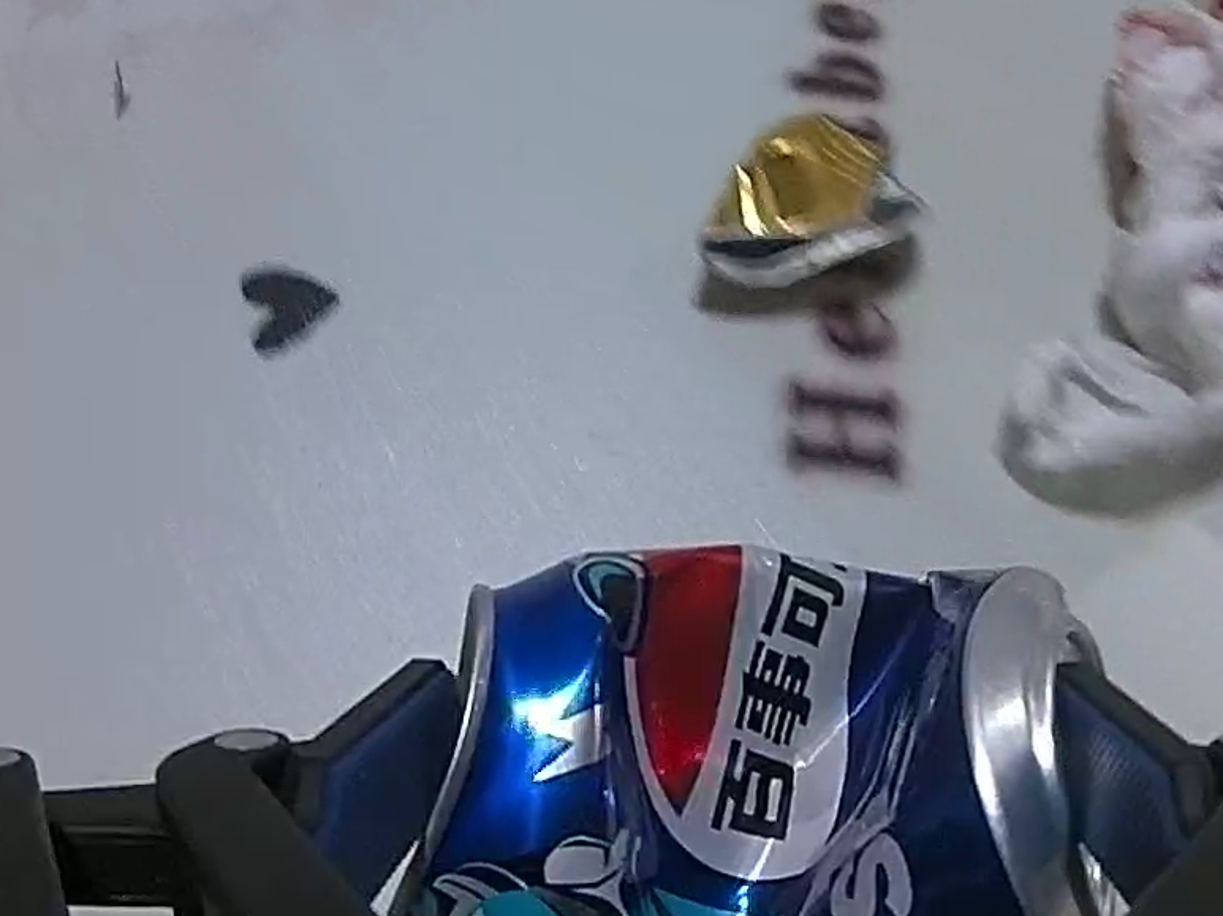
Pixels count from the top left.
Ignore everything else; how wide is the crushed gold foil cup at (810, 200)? around 4 cm
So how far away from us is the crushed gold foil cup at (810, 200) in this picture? around 28 cm
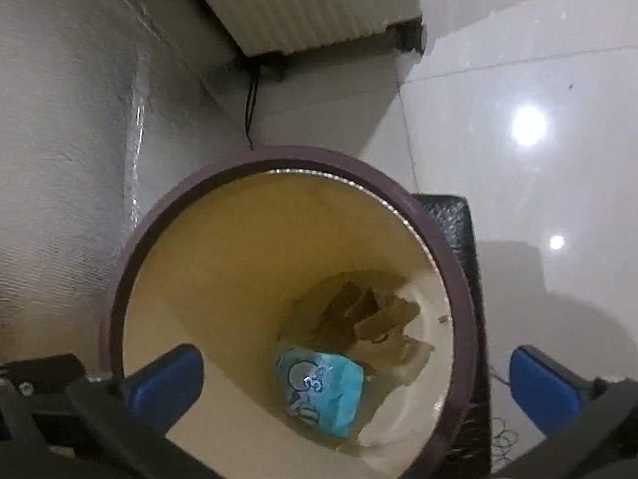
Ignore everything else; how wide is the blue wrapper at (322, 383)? around 8 cm
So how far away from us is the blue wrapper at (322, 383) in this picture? around 46 cm
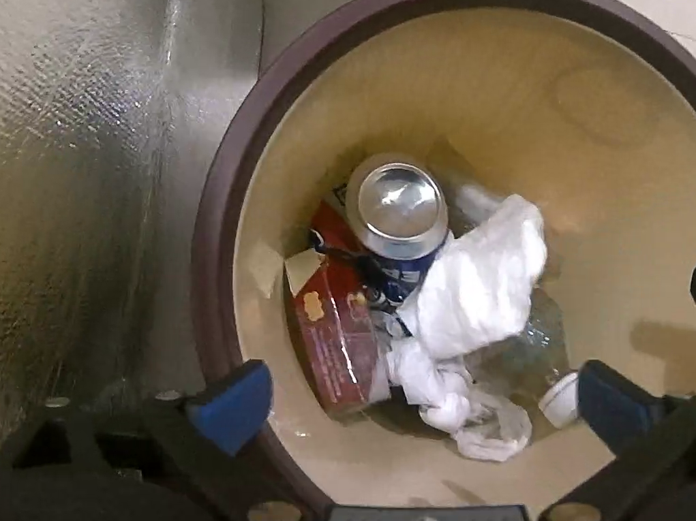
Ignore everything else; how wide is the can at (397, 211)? around 5 cm
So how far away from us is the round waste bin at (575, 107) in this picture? around 25 cm
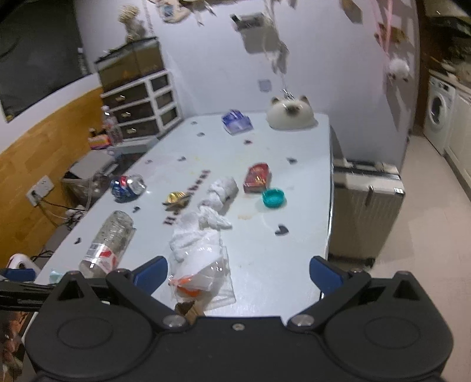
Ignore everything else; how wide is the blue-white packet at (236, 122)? around 9 cm
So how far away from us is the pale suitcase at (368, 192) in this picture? around 77 cm
